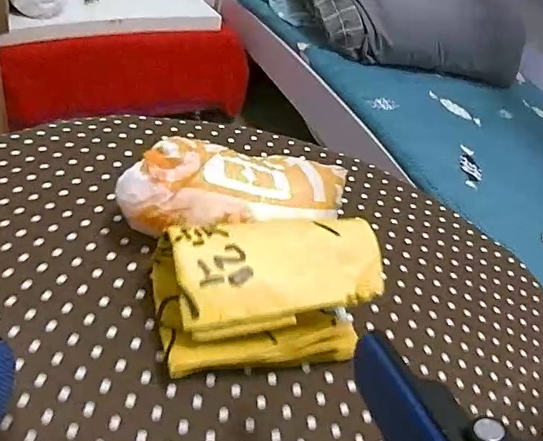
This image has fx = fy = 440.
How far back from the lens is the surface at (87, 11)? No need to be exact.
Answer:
44 inches
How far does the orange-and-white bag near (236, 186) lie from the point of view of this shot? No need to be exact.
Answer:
8 inches
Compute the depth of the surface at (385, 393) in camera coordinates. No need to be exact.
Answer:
4 inches
